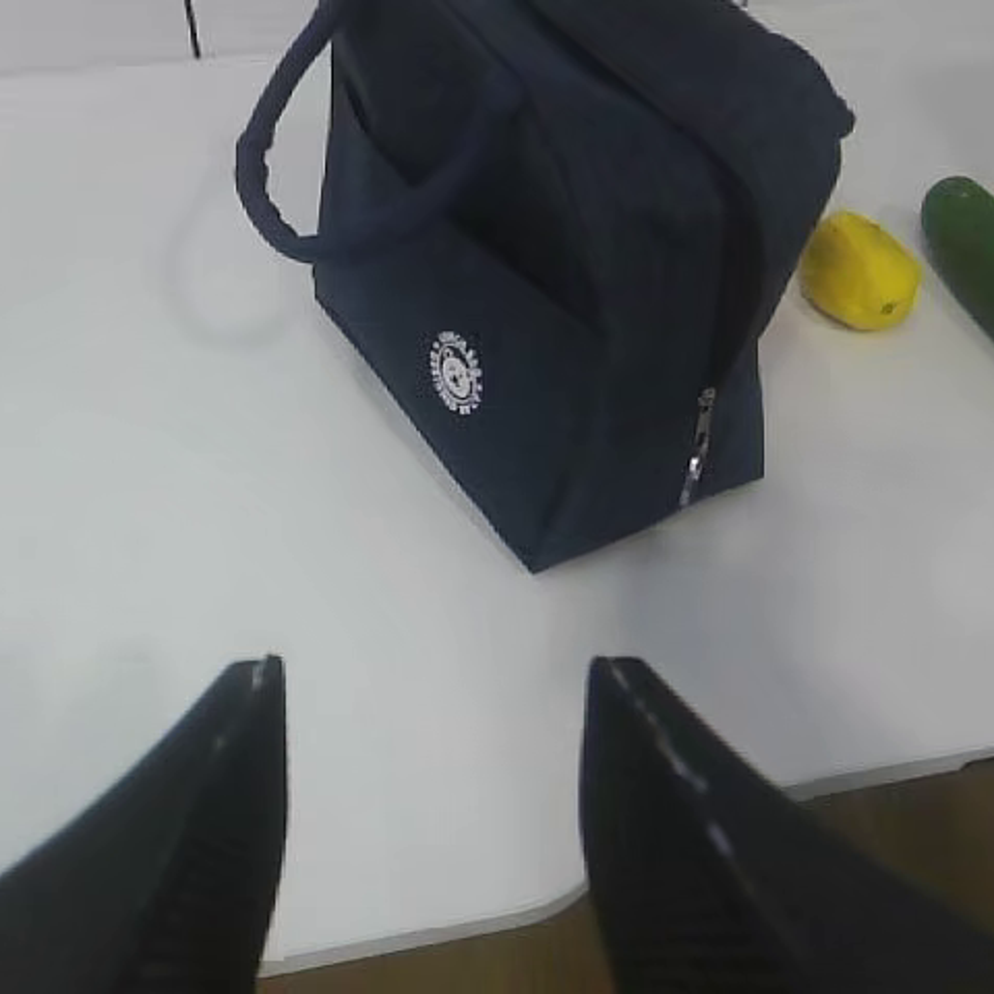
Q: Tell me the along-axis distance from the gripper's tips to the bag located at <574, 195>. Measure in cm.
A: 17.6 cm
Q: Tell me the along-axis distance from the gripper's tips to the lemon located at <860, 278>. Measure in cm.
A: 34.8 cm
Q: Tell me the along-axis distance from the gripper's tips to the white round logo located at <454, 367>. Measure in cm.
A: 24.0 cm
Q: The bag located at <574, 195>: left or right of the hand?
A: Right
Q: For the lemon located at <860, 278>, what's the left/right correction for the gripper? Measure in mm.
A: Right 187 mm
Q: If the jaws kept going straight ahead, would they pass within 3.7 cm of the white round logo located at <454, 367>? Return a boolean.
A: True
